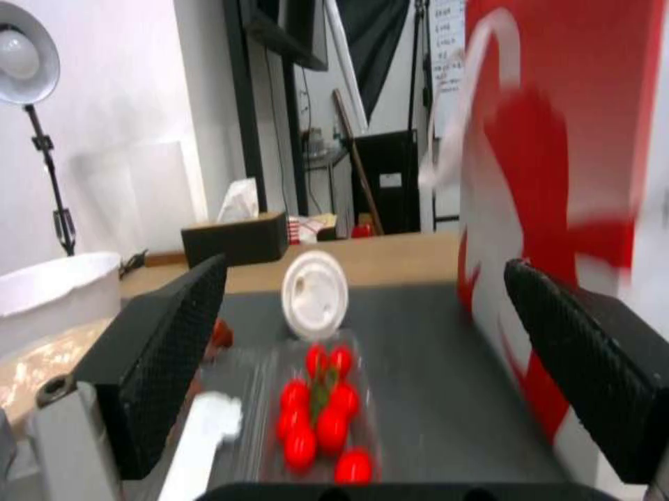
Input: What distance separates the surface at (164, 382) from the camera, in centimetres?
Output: roughly 8.5 centimetres
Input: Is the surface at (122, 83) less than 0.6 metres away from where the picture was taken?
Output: no
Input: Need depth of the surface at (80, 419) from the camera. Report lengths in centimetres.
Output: roughly 6.5 centimetres
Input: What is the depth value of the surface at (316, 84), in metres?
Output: roughly 2.657 metres
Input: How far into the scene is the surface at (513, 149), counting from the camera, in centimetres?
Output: roughly 28.0 centimetres
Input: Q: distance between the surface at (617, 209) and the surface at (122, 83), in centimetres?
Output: roughly 98.4 centimetres
